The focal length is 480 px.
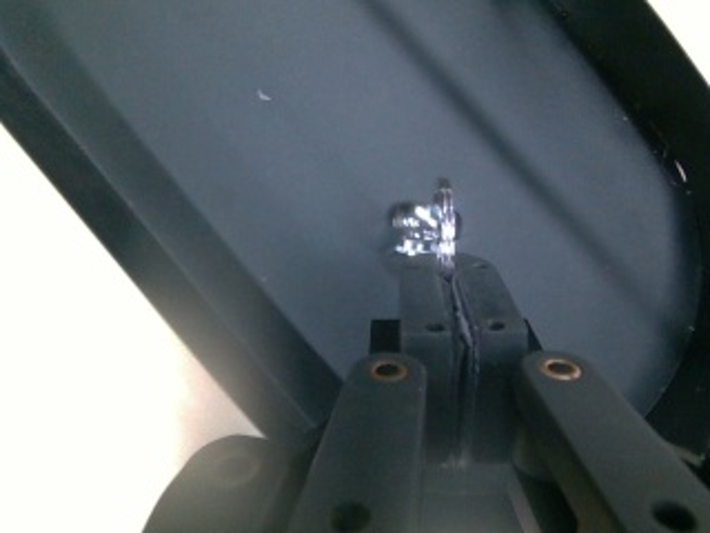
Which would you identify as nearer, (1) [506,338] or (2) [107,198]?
(1) [506,338]

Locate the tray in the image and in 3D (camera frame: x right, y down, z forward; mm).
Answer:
[708, 223], at (117, -14, 148)

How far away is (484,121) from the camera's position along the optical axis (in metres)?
0.157

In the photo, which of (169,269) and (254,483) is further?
(169,269)

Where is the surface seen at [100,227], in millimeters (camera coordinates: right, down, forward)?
(-81, -13, 163)

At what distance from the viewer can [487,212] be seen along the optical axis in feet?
0.516

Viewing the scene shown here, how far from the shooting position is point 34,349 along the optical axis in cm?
16.6

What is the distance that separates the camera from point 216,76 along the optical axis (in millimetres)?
162

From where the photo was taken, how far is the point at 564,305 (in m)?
0.156

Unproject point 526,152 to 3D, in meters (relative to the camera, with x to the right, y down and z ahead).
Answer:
(0.058, -0.038, 0.156)

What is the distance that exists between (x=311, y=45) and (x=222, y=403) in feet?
0.397

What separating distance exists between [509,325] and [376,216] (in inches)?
3.35

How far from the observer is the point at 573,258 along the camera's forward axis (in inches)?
6.12

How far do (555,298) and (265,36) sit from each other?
0.425 ft

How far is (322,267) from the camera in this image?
16.1cm

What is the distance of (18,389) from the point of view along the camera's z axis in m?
0.167

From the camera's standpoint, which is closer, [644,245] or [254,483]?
[254,483]

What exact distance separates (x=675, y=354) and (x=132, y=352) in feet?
0.595
